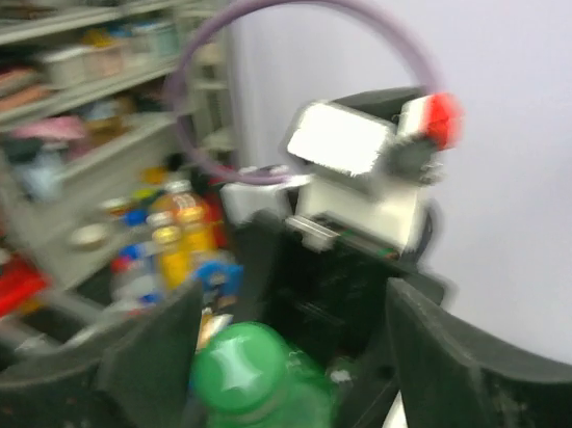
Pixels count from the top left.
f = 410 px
Considering only width, is the green cap at [239, 371] too wide to pass between fingers opened to 17 mm? True or false? true
Toward the green bottle at [269, 398], how far does the green cap at [239, 371] need to go in each camera direction: left/right, up/down, forward/back? (Unit: millimeters) Roughly is fine. 9 mm to the right, then 10 mm down, then 4 mm forward
